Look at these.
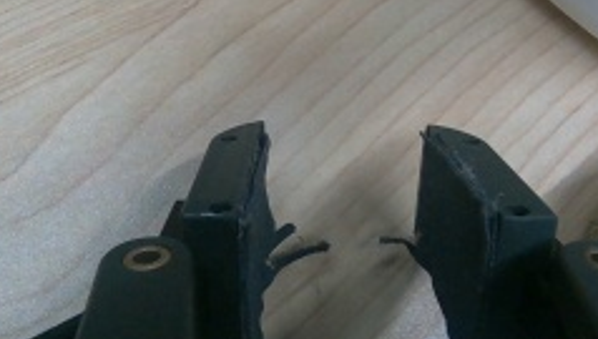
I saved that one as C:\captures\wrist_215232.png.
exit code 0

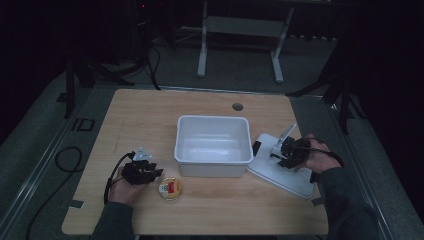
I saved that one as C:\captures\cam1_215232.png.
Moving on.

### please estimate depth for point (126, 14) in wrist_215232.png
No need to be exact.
About 13 cm

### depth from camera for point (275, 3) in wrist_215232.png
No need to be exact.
About 13 cm

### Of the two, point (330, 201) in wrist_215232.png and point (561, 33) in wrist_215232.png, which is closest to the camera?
Point (330, 201) in wrist_215232.png

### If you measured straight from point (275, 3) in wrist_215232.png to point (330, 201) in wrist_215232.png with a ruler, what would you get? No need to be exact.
About 5 cm

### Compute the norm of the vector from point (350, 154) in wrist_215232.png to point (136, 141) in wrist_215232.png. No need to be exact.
About 5 cm

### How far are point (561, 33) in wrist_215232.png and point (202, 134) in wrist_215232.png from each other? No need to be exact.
About 9 cm

